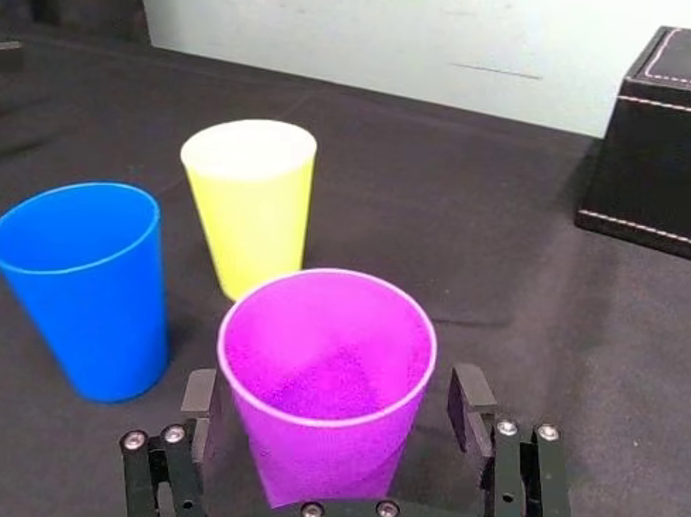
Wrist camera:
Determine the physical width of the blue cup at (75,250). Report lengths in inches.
Roughly 2.2in.
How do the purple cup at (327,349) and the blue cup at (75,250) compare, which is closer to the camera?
The purple cup.
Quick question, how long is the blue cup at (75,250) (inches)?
Roughly 3.6in.
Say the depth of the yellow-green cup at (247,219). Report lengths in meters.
Roughly 0.253m.
